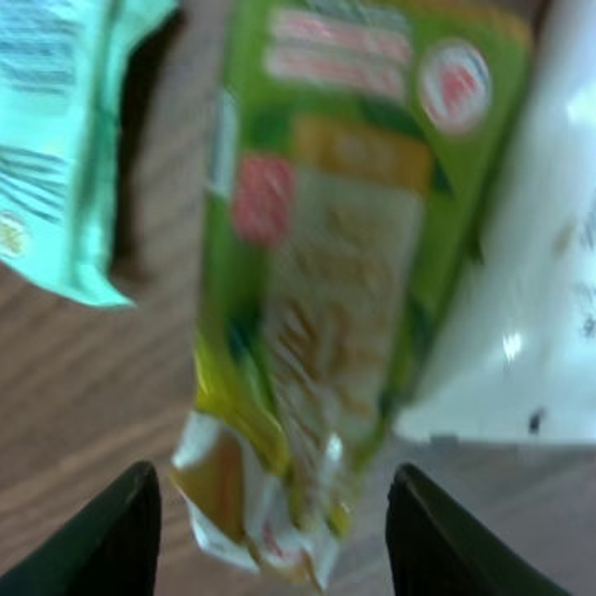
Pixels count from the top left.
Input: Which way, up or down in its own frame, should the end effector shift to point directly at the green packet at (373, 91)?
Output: Up
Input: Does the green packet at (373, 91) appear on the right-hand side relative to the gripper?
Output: Yep
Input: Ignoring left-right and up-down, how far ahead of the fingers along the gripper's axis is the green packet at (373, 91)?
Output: 2.8 cm
